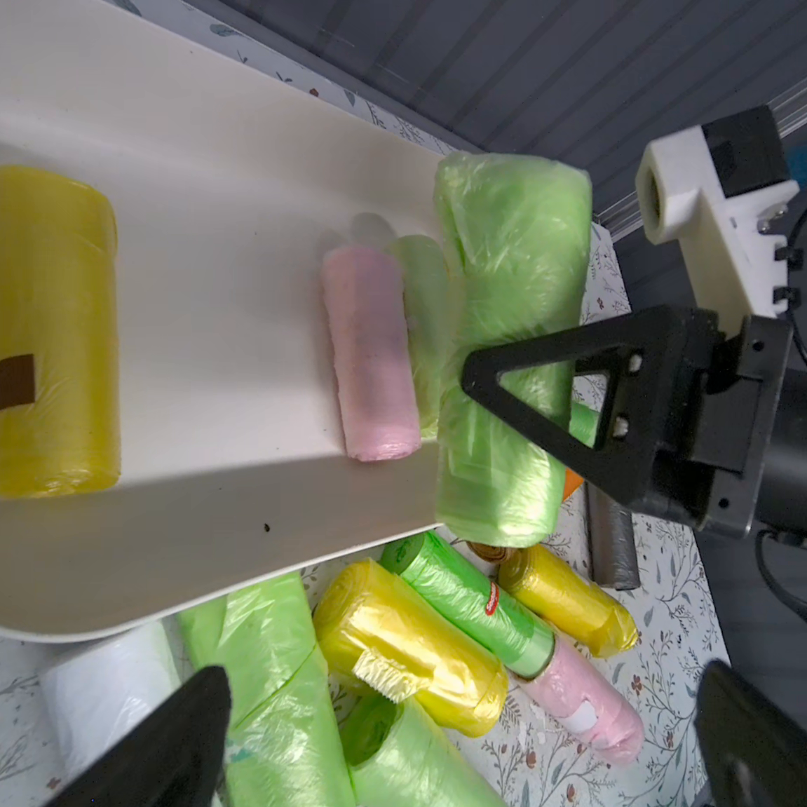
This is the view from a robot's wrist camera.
The gripper needs to line up with the yellow roll seen at <48, 328>; what side-to-side move does that take?
[A] left by 16.7 cm
[B] right by 16.7 cm
A
Which way is the cream-white storage box seen at <224, 183> from the hand, and how far along each of the hand's axes?
[A] left by 15.4 cm / down by 7.8 cm / forward by 27.9 cm
[B] right by 15.4 cm / up by 7.8 cm / forward by 27.9 cm
[C] left by 15.4 cm / up by 7.8 cm / forward by 27.9 cm
[D] right by 15.4 cm / down by 7.8 cm / forward by 27.9 cm
C
